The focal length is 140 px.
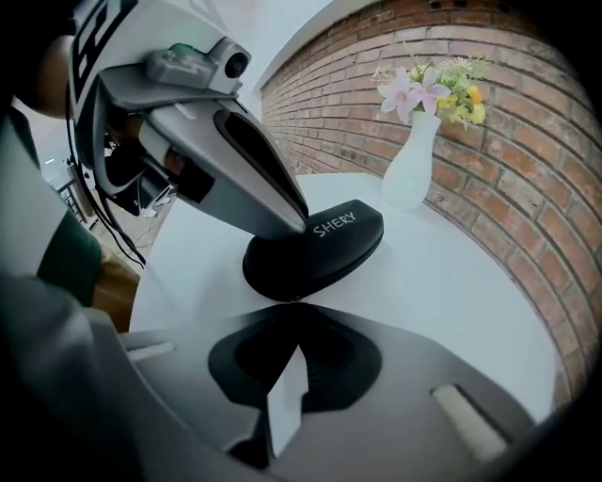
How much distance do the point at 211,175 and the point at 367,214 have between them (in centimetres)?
14.3

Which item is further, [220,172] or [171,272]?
[171,272]

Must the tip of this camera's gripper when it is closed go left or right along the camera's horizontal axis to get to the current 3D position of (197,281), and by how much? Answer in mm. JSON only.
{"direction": "left", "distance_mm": 104}

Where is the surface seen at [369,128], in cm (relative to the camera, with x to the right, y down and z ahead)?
(24.6, -39.2, 41.7)

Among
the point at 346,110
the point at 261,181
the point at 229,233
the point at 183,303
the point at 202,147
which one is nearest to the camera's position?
the point at 202,147

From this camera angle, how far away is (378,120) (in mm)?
371

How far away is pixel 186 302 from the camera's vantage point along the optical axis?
0.358 ft

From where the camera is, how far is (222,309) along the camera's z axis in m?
0.11

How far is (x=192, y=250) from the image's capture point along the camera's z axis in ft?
0.52

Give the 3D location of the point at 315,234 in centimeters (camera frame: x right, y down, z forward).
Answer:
(1.1, -0.1, 11.2)

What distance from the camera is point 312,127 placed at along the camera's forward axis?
73.1 cm

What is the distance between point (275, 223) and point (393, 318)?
0.14 m

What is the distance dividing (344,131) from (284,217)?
649 millimetres

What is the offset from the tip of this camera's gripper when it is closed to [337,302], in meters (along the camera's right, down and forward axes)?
(0.041, 0.010, 0.020)

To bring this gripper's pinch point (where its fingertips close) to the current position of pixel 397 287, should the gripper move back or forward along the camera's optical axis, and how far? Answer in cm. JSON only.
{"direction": "forward", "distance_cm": 3.2}

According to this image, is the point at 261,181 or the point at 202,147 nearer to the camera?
the point at 202,147

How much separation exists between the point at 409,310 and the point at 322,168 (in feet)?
2.58

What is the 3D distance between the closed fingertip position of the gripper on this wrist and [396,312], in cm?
10.5

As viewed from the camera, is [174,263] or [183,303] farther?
[174,263]

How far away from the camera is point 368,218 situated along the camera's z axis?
13.9 cm

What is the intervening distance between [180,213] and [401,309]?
1.203ft

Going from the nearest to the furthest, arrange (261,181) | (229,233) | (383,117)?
(261,181)
(229,233)
(383,117)

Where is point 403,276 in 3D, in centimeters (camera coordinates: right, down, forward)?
(12.5, 5.0, 15.0)

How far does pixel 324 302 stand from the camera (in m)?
0.12

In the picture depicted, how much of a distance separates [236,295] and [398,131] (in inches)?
21.97

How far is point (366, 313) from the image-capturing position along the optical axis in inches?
4.66

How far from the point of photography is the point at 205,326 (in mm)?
98
